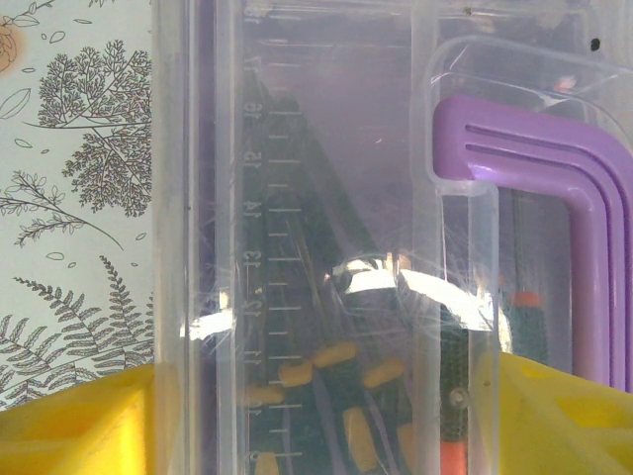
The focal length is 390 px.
Find the depth of the spot at pixel <95, 23>. Answer in millimetres. Digits only.
Answer: 197
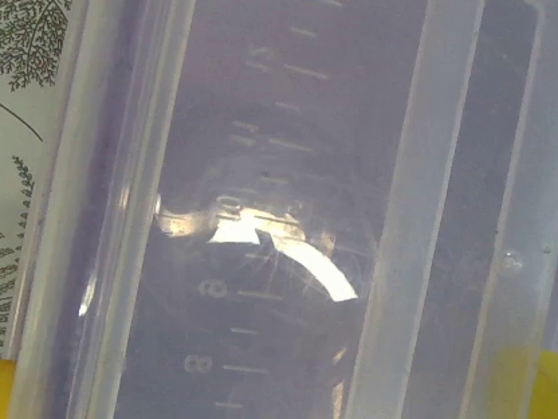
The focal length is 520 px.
Find the depth of the spot at pixel <541, 391>. Answer in millimetres. Digits only.
Answer: 84
